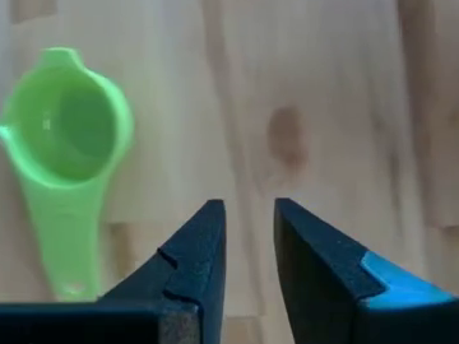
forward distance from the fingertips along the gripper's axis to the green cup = 13.0 cm
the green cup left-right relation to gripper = Left
